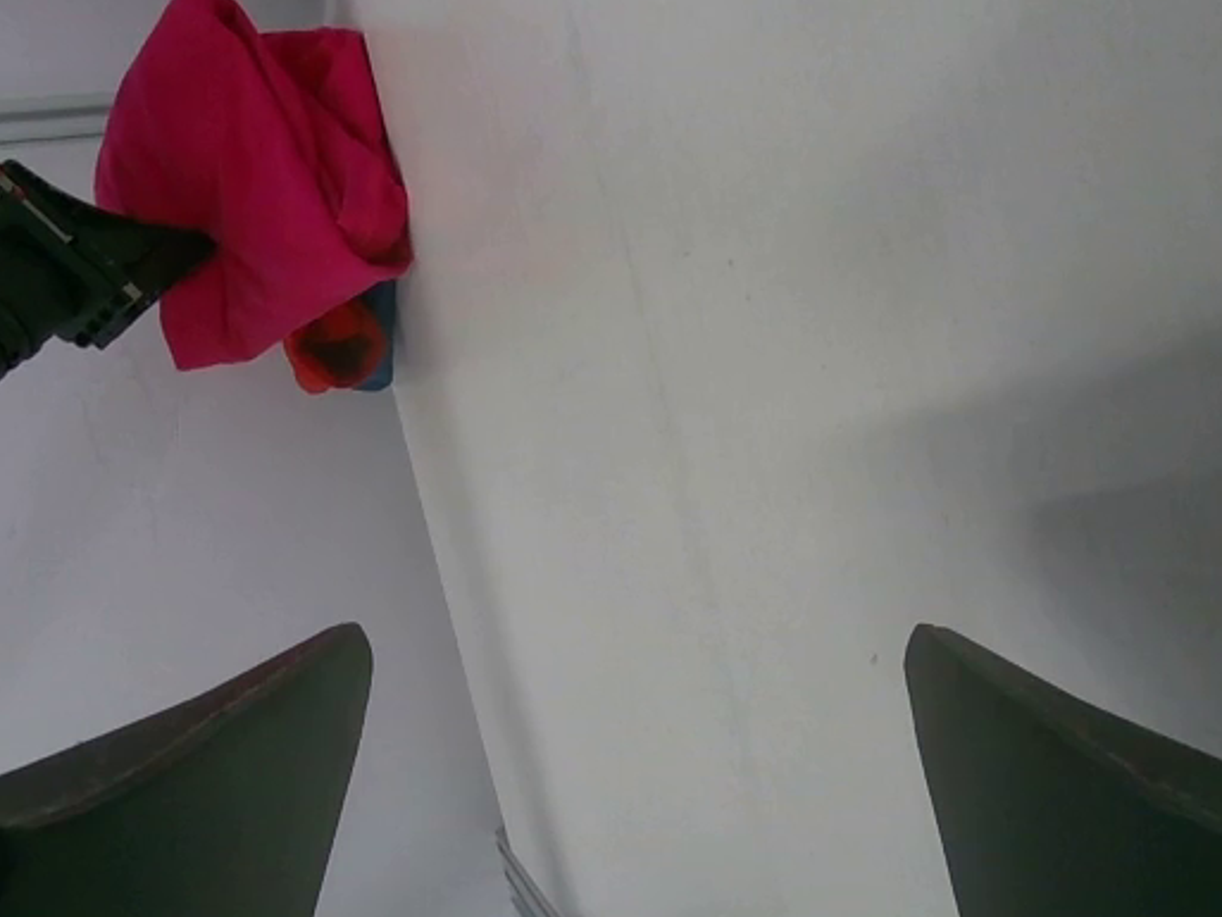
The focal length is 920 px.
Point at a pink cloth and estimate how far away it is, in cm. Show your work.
Position in the image: (244, 136)
Endpoints: (128, 213), (375, 95)
Size in the image = √((375 − 128)² + (213 − 95)²) = 274 px
Actual size ≈ 16.7 cm
Depth = focal length × actual size / size in the image = 920 × 16.7 / 274 = 56.1 cm
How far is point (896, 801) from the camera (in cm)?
21.2
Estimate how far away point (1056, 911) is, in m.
0.096
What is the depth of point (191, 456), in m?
0.836
